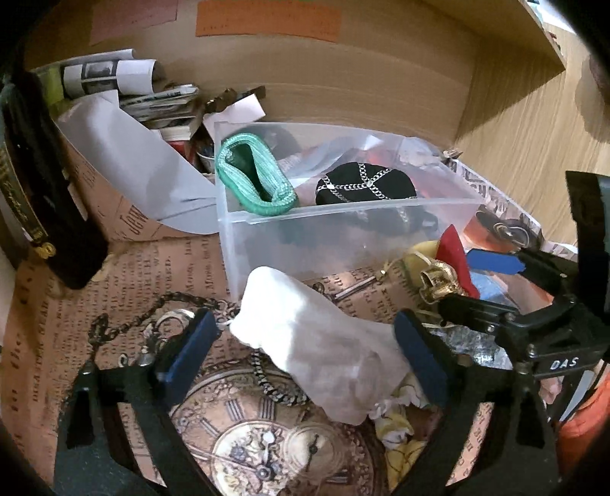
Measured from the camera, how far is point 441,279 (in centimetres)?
13.2

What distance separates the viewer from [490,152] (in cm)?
33.7

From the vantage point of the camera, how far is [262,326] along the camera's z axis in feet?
0.31

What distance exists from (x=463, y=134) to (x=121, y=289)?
632 millimetres

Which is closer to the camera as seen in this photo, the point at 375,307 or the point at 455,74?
the point at 375,307

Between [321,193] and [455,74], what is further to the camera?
[455,74]

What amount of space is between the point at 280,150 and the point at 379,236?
0.17m

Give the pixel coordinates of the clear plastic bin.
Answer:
(343,229)

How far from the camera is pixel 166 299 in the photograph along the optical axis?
15.5 centimetres

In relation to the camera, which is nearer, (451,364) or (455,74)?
(451,364)

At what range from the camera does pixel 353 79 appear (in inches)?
11.96

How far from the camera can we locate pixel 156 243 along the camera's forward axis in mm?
189

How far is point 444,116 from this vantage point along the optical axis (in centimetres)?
37.7

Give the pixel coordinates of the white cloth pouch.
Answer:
(317,343)

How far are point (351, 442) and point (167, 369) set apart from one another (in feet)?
0.35

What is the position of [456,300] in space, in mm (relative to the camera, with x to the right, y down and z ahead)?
(92, 33, 118)

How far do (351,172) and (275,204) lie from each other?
17.5 centimetres

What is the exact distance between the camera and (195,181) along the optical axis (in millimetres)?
235

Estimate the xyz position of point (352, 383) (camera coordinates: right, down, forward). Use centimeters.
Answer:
(2.0, 5.7, 8.5)
